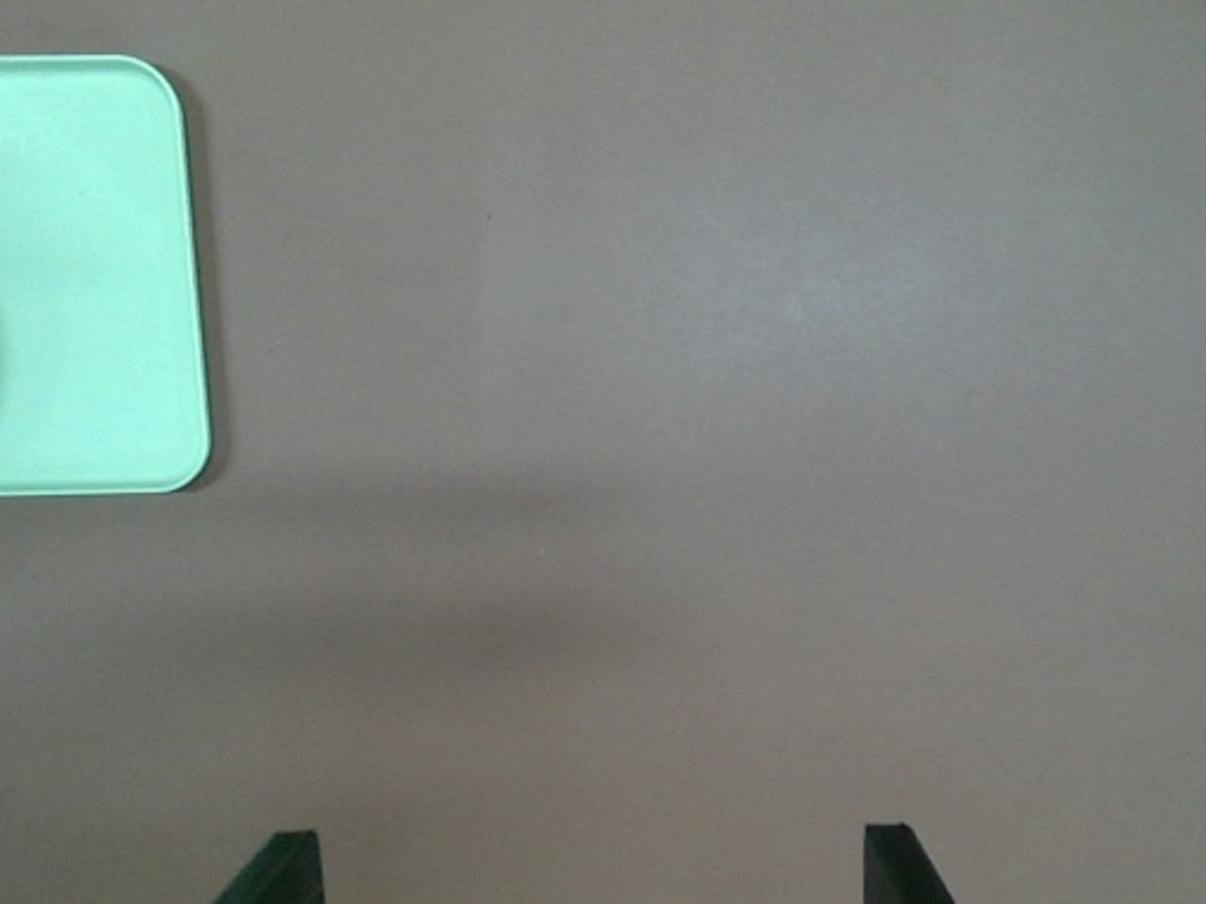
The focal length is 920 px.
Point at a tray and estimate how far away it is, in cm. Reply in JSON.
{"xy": [39, 170], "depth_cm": 56.5}
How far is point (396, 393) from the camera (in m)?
0.59
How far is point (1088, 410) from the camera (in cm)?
59.7
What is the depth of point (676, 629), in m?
0.62
